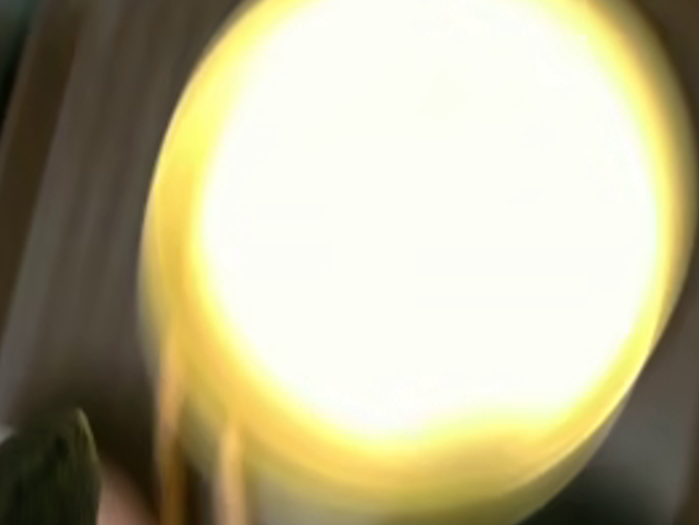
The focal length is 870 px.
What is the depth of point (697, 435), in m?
0.255
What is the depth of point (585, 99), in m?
0.276
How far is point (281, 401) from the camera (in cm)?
30.4
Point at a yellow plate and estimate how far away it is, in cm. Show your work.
Pixel: (420, 225)
Edge pixels: (175, 119), (656, 338)
Size in pixels = √((656 - 175)² + (338 - 119)²) = 529 px
True size ≈ 18.3 cm
Depth = focal length × true size / size in pixels = 870 × 18.3 / 529 = 30.1 cm
